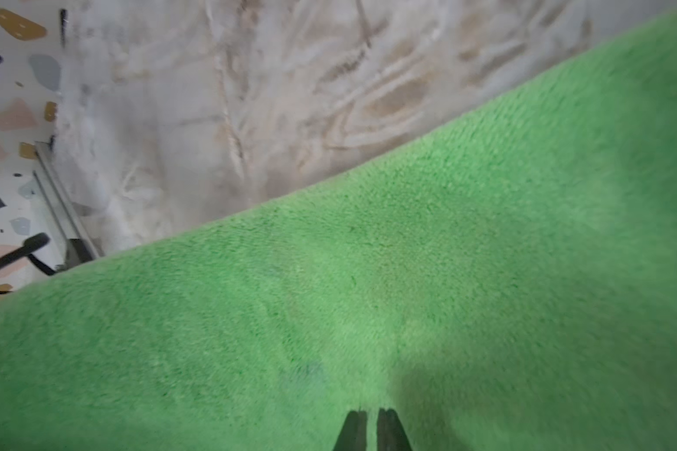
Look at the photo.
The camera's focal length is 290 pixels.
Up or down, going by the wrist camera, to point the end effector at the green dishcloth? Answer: up
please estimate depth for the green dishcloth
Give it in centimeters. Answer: 8.0 cm
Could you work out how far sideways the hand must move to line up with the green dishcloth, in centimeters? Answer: right: 4.0 cm
